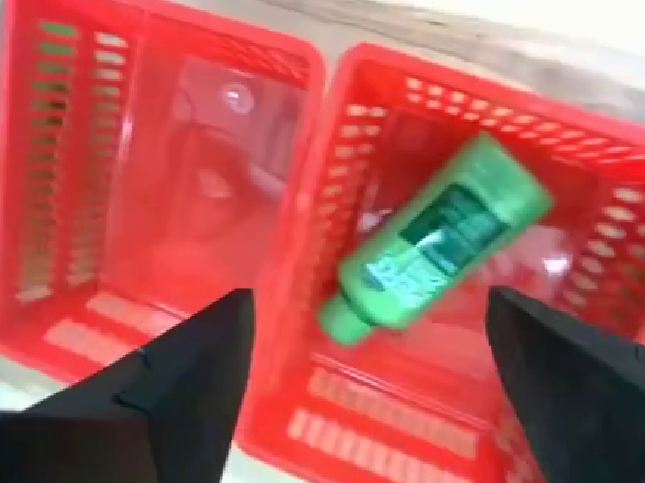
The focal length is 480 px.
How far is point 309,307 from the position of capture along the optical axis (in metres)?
0.193

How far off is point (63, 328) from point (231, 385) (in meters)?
0.159

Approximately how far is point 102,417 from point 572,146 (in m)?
0.151

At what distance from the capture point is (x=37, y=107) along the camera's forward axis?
7.00 inches

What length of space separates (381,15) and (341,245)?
3.61 inches

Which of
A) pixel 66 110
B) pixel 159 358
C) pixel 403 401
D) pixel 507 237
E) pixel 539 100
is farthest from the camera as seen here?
pixel 403 401

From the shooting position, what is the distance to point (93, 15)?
17.7cm

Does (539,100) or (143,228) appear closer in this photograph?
(539,100)

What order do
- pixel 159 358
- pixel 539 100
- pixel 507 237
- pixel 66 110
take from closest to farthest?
pixel 159 358, pixel 539 100, pixel 507 237, pixel 66 110

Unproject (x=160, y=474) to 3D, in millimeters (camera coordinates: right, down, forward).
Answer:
(-21, 31, 64)

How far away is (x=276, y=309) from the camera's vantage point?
16.3 cm

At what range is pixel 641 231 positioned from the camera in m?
0.155

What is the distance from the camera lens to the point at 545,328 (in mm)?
87

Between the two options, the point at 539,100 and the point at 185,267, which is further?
the point at 185,267

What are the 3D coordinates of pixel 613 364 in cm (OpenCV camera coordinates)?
(4.4, 1.8, 7.0)

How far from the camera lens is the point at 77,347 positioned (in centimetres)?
20.8

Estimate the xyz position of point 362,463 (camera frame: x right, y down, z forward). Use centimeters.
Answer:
(1.6, 8.8, 19.0)

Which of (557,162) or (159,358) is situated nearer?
(159,358)

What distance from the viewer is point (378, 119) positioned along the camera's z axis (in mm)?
181

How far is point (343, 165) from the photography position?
0.162 meters

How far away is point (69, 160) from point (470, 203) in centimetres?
16.7

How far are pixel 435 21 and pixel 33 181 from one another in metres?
0.169
